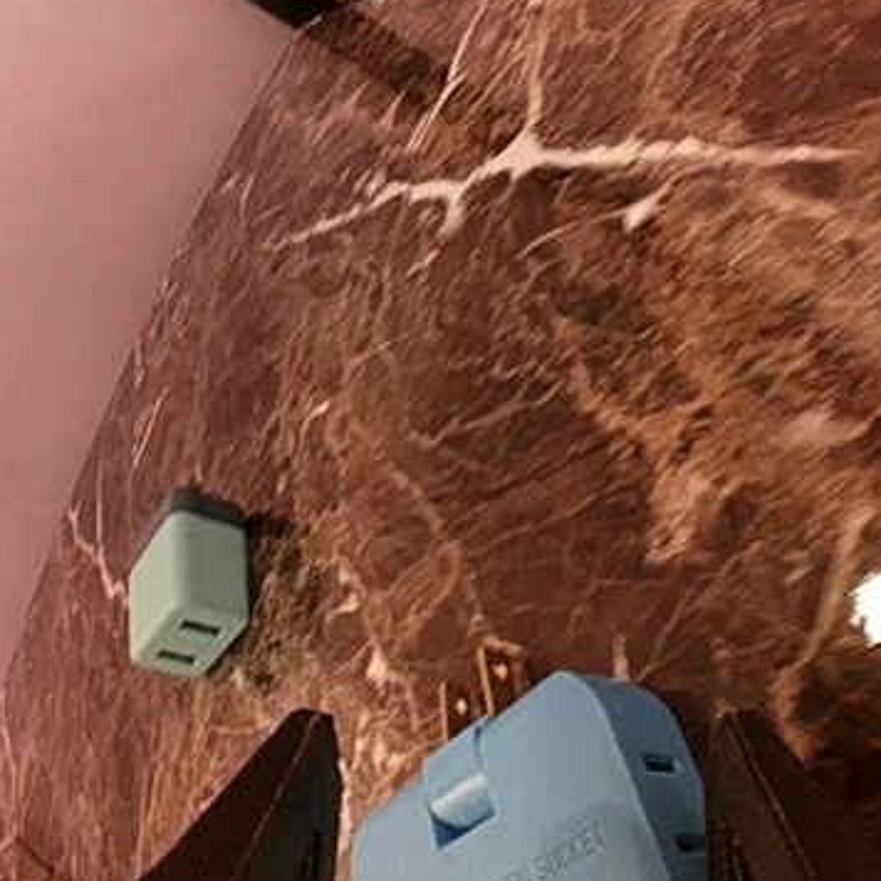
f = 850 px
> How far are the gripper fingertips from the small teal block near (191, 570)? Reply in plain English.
The separation between the fingertips and the small teal block near (191, 570) measures 15.9cm.
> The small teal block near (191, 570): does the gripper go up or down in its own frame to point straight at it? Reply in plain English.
To aim directly at the small teal block near (191, 570), the end effector must shift, in its own frame, down.
